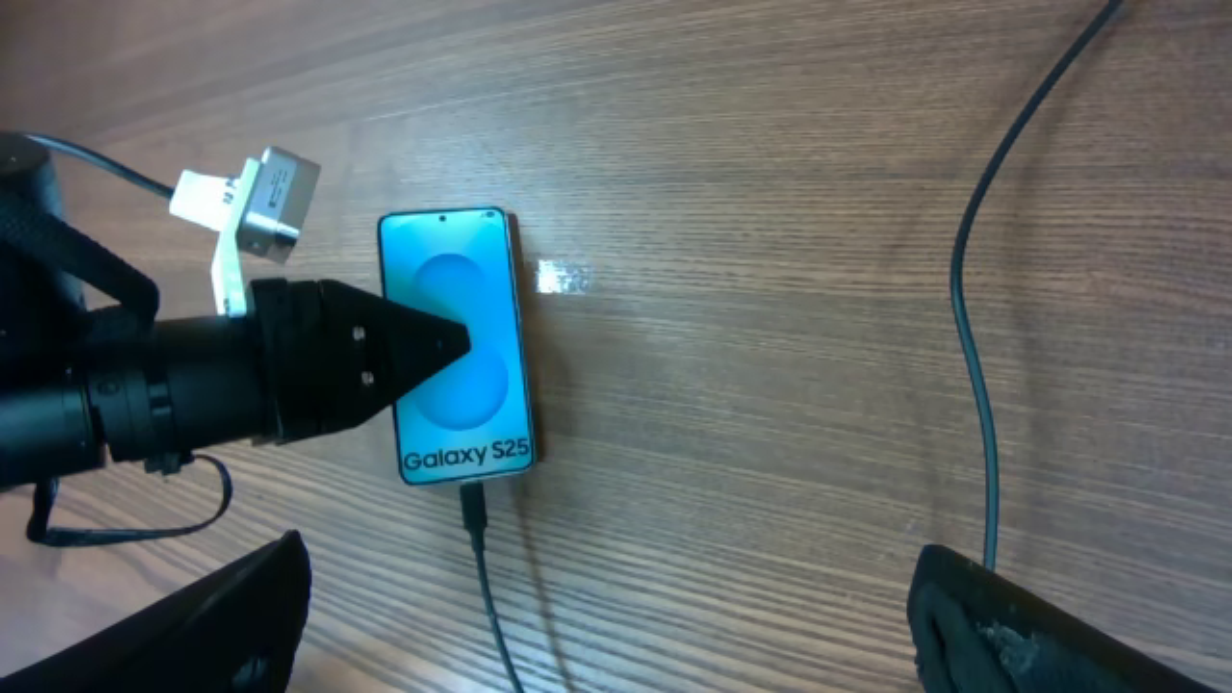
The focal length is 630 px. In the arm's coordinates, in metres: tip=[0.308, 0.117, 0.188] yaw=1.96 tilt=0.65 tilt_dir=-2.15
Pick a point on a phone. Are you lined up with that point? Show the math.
Phone: at (464, 426)
Spot straight below the gripper: (790, 464)
Offset right in the image ≈ -0.155 m
Offset up in the image ≈ 0.016 m
Image right, in the arm's axes = (cos(yaw), sin(yaw)) = (cos(1.96), sin(1.96)) = (-0.379, 0.925)
Image up, in the arm's axes = (-sin(yaw), cos(yaw)) = (-0.925, -0.379)
Move = offset right × image right + offset up × image up = -0.155 × (-0.379, 0.925) + 0.016 × (-0.925, -0.379) = (0.044, -0.149) m
Target = tip + move = (0.308, 0.117) + (0.044, -0.149) = (0.352, -0.032) m
Length of the move = √(0.044² + (-0.149)²) = 0.155 m
Lined up (within 0.02 m)? 0.155 ≥ 0.02, so no
